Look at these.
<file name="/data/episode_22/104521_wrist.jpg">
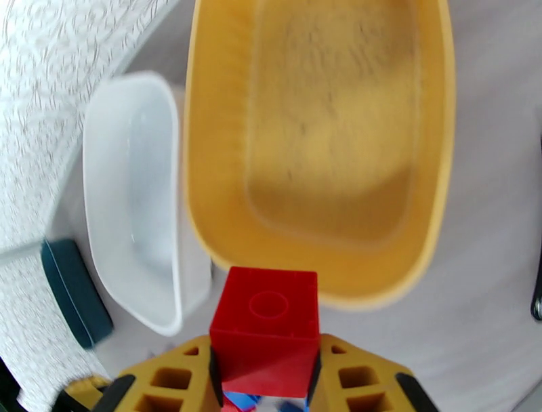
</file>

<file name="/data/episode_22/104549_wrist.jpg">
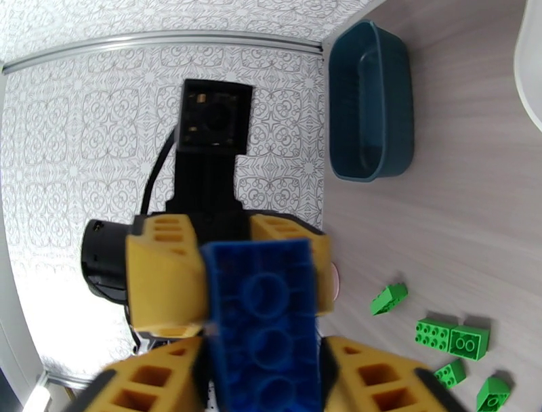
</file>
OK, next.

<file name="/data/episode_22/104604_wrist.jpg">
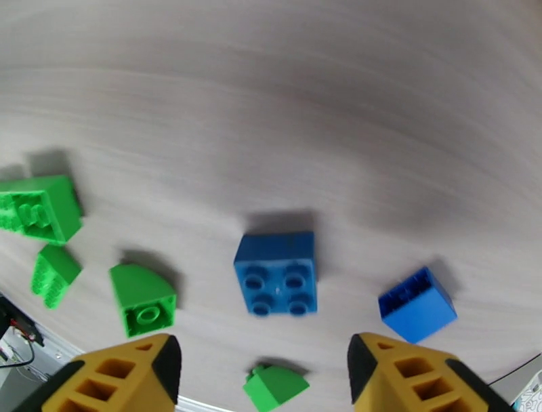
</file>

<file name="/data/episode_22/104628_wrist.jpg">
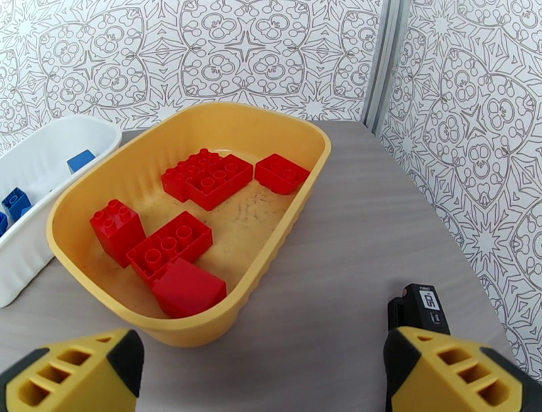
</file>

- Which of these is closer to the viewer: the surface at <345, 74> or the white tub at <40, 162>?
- The white tub at <40, 162>
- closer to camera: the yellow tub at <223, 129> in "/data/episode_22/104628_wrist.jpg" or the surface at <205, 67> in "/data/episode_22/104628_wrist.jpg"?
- The yellow tub at <223, 129> in "/data/episode_22/104628_wrist.jpg"
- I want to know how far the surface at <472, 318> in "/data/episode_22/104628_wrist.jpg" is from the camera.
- Approximately 193 mm
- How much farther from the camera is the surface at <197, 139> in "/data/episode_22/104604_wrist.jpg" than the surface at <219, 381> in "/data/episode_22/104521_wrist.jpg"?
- 43 mm
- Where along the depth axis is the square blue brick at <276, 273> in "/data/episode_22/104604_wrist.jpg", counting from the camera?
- Approximately 109 mm
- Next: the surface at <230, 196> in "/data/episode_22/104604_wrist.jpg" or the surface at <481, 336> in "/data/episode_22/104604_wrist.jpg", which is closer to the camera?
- The surface at <230, 196> in "/data/episode_22/104604_wrist.jpg"
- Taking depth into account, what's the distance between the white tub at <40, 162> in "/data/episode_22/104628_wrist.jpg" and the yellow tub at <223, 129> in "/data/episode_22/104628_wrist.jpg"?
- Approximately 248 mm
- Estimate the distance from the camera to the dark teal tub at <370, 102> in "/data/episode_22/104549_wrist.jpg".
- Approximately 442 mm
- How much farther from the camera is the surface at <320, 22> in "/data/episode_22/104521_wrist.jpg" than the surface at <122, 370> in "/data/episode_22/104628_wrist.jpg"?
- 106 mm
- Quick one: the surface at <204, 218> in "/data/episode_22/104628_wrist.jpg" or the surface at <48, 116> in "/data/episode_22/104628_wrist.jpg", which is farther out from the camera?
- The surface at <48, 116> in "/data/episode_22/104628_wrist.jpg"
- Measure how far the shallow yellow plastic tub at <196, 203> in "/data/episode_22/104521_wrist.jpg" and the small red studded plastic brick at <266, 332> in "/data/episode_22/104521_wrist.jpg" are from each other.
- Approximately 141 mm
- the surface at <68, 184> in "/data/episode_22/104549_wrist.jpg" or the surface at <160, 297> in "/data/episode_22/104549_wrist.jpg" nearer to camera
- The surface at <160, 297> in "/data/episode_22/104549_wrist.jpg"
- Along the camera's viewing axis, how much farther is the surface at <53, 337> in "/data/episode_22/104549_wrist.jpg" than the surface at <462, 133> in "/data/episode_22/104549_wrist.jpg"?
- Approximately 367 mm
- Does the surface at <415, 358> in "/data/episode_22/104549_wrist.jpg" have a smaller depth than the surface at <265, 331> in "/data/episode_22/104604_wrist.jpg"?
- No
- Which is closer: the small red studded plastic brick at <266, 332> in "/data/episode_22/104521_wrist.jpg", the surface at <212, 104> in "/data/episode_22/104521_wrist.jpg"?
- The small red studded plastic brick at <266, 332> in "/data/episode_22/104521_wrist.jpg"
